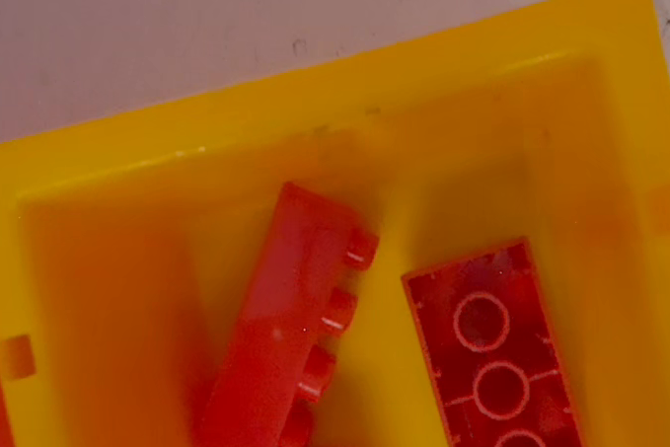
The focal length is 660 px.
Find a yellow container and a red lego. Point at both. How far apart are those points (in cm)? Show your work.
Yellow container: at (91, 231), depth ≈ 13.2 cm
Red lego: at (479, 309), depth ≈ 16.0 cm
Offset across the image ≈ 8.3 cm
Depth offset = 16.0 − 13.2 = 2.8 cm
Total distance = √(offset across the image² + depth offset²) = √(8.3² + 2.8²) = 8.8 cm
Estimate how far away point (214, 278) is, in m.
0.187
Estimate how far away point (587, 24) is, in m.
0.104
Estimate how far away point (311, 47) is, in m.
0.188
